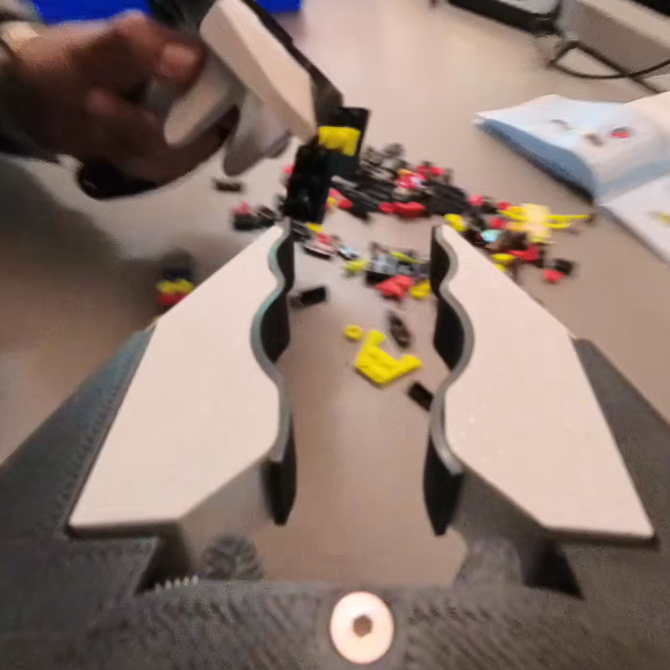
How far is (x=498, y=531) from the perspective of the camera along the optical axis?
0.231 feet

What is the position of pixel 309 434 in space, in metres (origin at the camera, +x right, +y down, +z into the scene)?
(-0.010, 0.043, 0.247)

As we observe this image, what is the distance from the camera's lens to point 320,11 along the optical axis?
0.543m

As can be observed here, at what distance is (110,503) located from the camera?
0.070 meters

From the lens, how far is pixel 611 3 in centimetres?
59.1

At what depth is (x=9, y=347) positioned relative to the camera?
0.269 meters

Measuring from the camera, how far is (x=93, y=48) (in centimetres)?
21.4

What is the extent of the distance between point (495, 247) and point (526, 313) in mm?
236

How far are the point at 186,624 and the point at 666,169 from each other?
1.468 feet

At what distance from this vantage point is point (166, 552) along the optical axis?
0.067 m

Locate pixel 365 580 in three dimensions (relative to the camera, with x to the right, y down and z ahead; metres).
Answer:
(0.013, 0.092, 0.213)

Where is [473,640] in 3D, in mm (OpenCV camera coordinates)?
(14, 28, 52)

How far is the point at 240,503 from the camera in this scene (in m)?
0.072

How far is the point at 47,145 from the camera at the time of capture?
0.865ft
